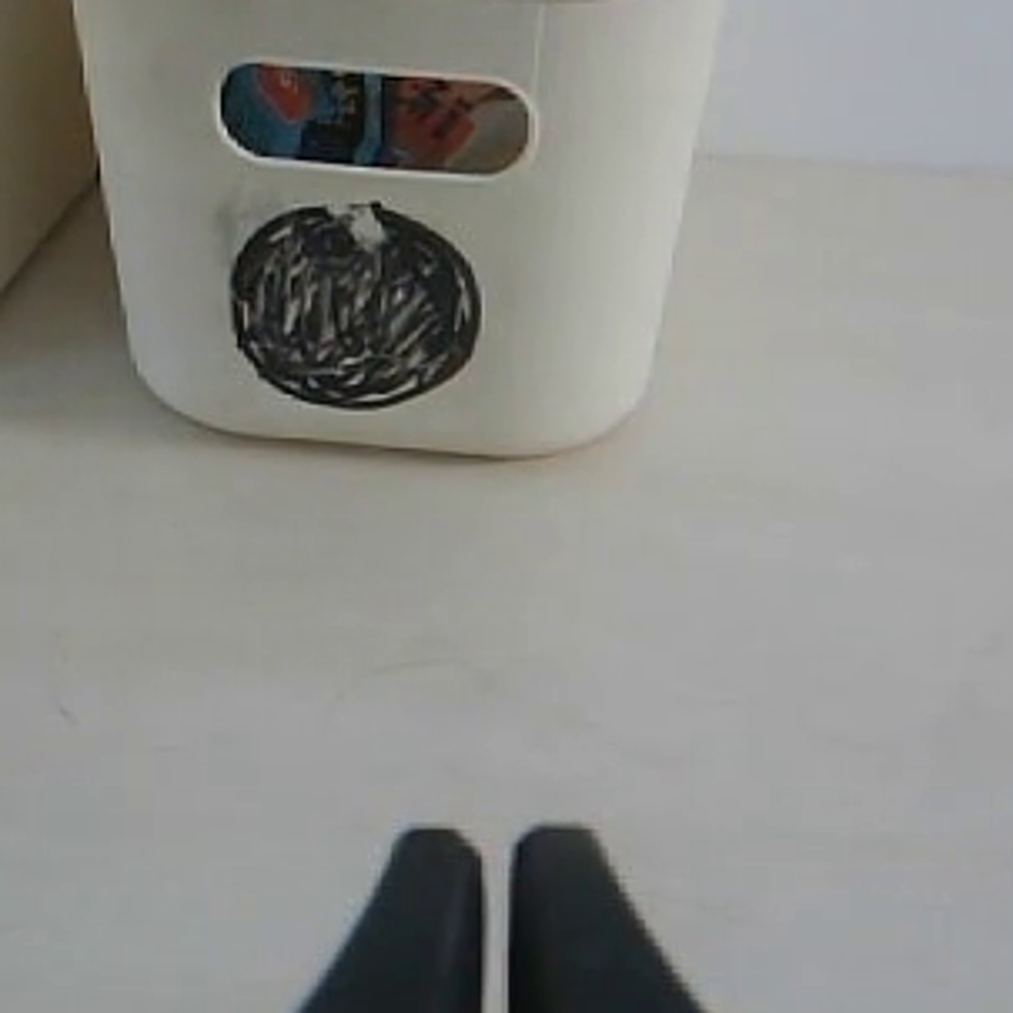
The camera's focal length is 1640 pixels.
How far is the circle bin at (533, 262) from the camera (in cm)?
42.3
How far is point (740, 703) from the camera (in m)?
0.40
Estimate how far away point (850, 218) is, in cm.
62.2
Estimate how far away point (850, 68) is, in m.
0.64
